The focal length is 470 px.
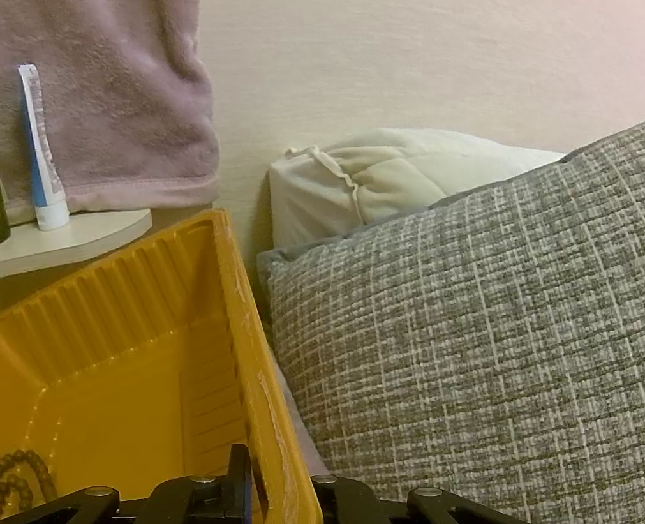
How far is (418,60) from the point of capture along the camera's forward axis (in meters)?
0.449

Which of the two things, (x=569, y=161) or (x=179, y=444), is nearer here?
(x=179, y=444)

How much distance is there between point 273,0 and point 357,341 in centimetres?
31.5

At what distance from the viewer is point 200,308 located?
0.313m

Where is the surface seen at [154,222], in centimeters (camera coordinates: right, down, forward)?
(-13.8, -3.6, 38.2)

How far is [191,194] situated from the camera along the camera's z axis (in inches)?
15.05

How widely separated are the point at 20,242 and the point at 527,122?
0.530m

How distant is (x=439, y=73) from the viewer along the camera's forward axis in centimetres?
46.1

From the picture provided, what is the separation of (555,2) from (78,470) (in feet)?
2.086

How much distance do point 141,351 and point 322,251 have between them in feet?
0.464

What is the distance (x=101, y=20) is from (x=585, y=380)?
0.382 m

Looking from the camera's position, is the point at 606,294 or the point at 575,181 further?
the point at 575,181

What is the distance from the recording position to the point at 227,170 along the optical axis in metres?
0.438

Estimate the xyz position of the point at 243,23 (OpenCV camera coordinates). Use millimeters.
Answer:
(-63, -217, 389)

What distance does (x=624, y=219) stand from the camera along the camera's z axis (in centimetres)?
20.1

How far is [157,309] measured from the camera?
0.307 m

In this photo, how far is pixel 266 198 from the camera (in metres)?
0.459

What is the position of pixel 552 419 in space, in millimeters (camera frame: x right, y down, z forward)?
(99, 61, 179)

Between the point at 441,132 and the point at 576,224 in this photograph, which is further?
the point at 441,132

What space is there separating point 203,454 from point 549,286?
6.89 inches

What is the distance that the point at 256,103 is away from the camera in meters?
0.422

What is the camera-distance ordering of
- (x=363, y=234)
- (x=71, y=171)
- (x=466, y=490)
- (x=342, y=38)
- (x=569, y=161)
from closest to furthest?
(x=466, y=490), (x=569, y=161), (x=363, y=234), (x=71, y=171), (x=342, y=38)

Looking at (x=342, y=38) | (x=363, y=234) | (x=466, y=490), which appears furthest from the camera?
(x=342, y=38)
